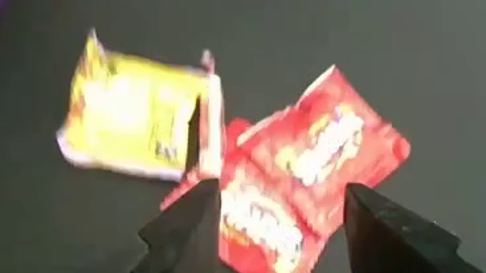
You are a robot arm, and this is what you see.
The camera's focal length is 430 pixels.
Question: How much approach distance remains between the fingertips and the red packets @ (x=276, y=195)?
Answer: 11.1 cm.

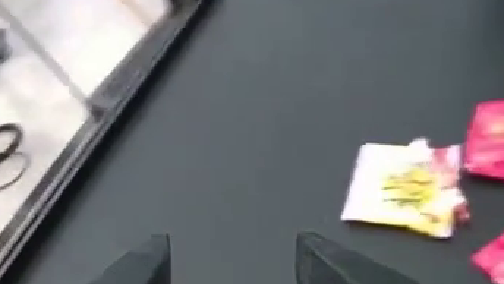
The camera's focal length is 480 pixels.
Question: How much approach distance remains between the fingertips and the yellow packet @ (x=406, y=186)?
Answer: 25.5 cm.

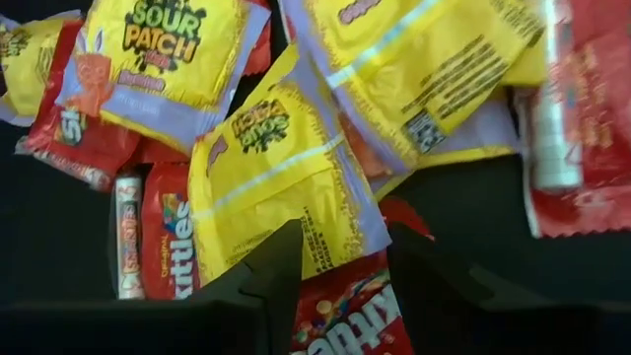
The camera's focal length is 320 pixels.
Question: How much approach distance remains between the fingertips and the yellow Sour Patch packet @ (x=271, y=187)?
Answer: 1.3 cm.

